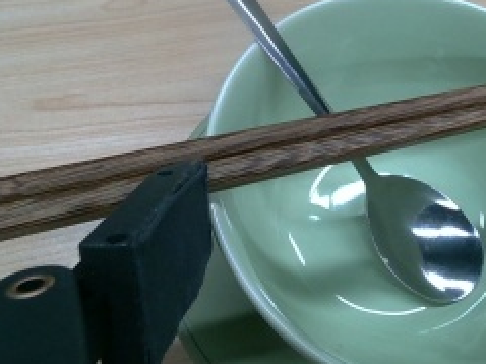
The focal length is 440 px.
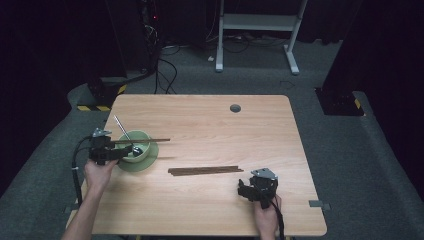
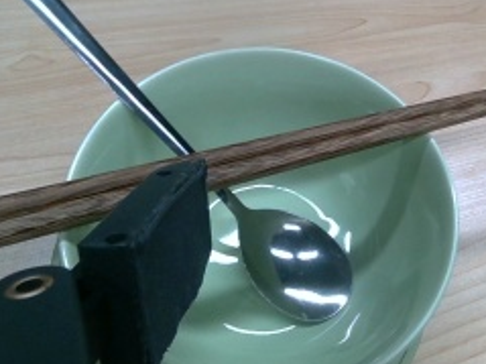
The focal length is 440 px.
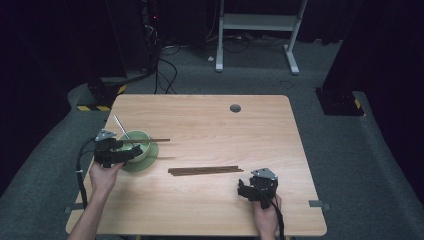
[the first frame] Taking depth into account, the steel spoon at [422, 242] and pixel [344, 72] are 7 cm apart.
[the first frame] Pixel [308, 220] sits 17 cm from the camera.
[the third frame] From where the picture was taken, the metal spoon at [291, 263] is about 16 cm away.
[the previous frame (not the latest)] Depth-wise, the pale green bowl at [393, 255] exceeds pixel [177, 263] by 8 cm.
